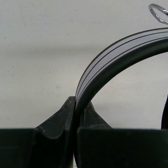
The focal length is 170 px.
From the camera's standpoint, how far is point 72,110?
110mm

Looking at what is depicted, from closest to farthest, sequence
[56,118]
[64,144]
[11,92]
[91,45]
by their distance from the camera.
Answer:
[64,144], [56,118], [11,92], [91,45]

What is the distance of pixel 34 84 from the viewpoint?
17.05 inches

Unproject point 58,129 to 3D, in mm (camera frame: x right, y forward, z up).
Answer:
(-12, 80, -22)

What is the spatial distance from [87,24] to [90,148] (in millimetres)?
478

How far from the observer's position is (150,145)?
0.033 metres

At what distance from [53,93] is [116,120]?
0.182 meters

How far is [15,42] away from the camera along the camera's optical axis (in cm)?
44.3

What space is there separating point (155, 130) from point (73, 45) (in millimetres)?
444

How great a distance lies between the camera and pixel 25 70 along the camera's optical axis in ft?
1.430

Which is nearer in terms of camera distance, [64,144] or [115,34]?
[64,144]

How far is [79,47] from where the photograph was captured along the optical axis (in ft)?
1.517

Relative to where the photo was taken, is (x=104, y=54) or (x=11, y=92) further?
(x=11, y=92)

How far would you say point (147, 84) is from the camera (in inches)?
18.48

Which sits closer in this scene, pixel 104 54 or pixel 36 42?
pixel 104 54

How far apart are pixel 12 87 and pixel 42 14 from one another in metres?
0.218

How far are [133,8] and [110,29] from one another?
10.4cm

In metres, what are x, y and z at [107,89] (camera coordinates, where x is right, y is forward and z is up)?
(0.064, 0.454, -0.014)

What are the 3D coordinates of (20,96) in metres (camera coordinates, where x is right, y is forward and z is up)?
(-0.163, 0.424, -0.031)

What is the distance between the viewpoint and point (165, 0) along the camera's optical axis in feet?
1.707

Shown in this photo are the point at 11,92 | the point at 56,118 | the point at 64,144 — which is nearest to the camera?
the point at 64,144

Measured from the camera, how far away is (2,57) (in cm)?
43.3

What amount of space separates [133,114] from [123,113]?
29 millimetres
